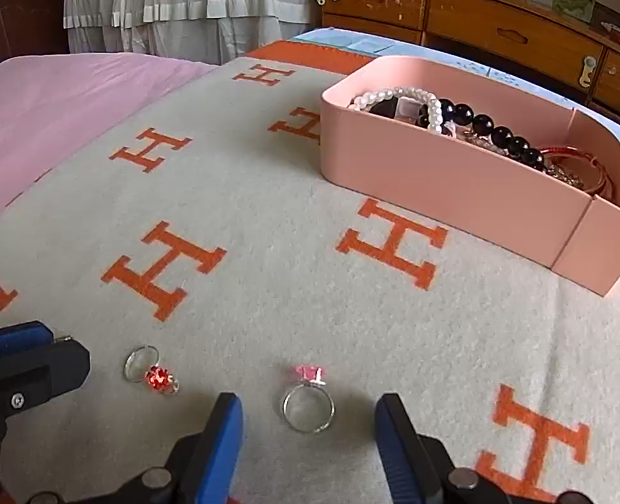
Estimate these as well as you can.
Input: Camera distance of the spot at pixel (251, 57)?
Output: 14.9 in
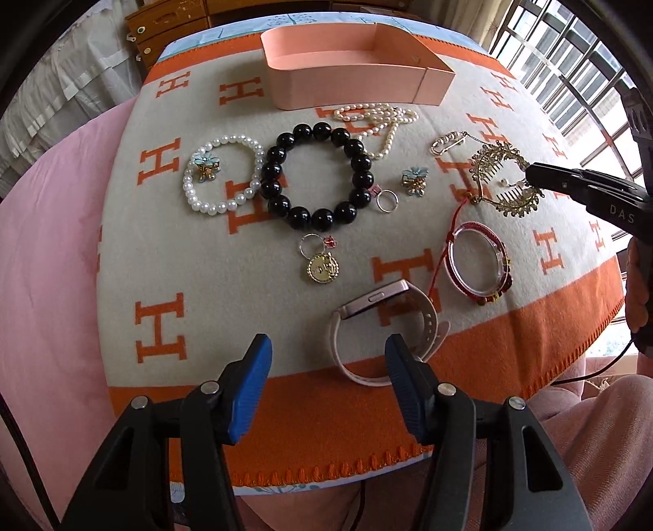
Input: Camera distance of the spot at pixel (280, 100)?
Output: 7.0 in
